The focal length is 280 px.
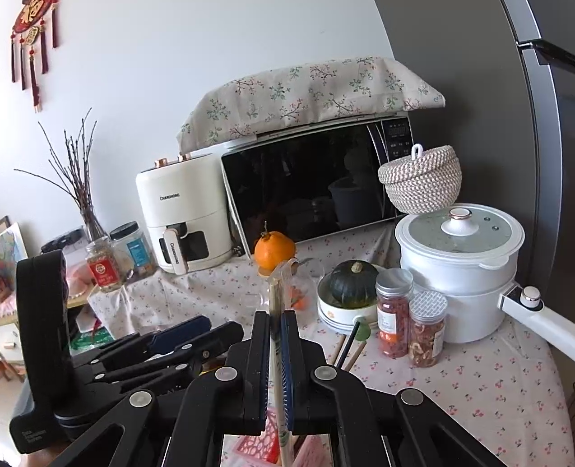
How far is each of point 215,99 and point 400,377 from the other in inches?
24.16

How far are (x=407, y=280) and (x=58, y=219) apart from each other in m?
1.22

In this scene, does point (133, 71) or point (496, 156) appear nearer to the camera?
point (496, 156)

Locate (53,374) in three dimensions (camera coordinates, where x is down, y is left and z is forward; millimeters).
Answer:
(69, 116, 88)

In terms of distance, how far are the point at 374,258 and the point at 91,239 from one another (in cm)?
95.6

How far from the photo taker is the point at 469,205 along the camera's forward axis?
18.66 inches

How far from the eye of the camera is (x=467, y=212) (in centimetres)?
39.1

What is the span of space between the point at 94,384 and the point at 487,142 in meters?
0.79

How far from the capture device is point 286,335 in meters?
0.10

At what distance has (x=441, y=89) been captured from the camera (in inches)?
24.63

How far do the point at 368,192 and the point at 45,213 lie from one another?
47.88 inches

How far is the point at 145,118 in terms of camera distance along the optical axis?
78.9 centimetres

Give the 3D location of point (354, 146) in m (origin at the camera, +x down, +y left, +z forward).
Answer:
(-0.197, -0.152, 0.594)

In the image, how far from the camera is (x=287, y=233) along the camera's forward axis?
647mm

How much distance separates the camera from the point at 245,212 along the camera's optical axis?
0.62 meters

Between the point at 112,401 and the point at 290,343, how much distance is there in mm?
92

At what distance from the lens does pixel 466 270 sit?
326 mm

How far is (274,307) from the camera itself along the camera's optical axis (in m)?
0.12

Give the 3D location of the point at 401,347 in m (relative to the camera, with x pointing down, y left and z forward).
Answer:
(0.185, -0.190, 0.405)

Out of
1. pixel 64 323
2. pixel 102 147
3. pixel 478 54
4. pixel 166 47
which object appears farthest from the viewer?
pixel 102 147

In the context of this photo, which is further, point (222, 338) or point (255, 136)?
point (255, 136)

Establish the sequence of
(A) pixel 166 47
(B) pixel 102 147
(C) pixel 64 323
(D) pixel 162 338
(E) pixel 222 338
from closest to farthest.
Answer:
1. (C) pixel 64 323
2. (E) pixel 222 338
3. (D) pixel 162 338
4. (A) pixel 166 47
5. (B) pixel 102 147
